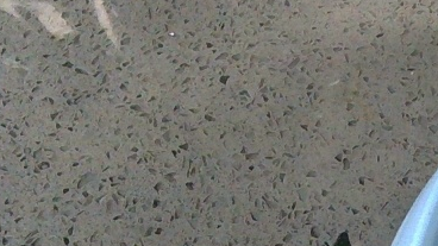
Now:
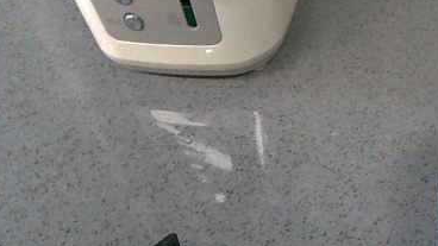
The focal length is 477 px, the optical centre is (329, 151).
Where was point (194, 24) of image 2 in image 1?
out of view
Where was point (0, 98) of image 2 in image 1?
out of view
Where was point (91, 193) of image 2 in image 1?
out of view
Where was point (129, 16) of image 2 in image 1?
out of view
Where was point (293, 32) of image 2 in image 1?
out of view
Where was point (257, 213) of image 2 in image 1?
out of view
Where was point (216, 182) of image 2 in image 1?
out of view
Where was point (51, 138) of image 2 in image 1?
out of view
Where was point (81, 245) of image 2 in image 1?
out of view
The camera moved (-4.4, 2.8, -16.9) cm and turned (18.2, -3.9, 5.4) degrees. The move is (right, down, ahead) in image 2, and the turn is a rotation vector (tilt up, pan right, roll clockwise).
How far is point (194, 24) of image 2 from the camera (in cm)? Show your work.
In image 1: out of view, so can't triangulate
Depth by eye ~ 31.8 cm
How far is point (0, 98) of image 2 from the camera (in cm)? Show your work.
In image 1: out of view, so can't triangulate
Depth by eye ~ 37.1 cm
